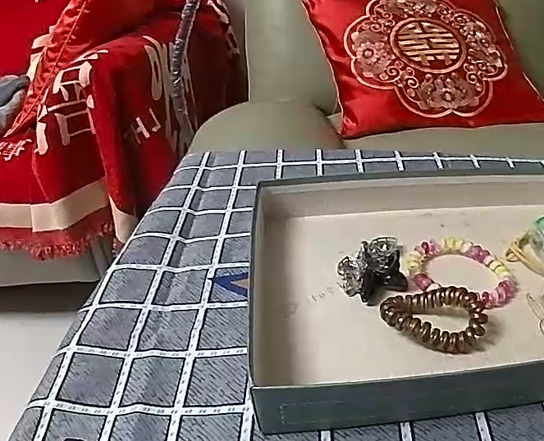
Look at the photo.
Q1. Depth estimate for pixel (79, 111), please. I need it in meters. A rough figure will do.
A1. Roughly 0.84 m.

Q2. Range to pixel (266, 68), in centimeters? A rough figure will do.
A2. That's 111 cm.

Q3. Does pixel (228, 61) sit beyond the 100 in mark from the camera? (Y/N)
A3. N.

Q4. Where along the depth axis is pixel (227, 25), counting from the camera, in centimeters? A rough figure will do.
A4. Roughly 143 cm.

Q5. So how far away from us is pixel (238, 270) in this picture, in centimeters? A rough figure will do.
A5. Roughly 35 cm.

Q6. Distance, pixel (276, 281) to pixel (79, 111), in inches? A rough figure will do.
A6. I'd say 26 in.

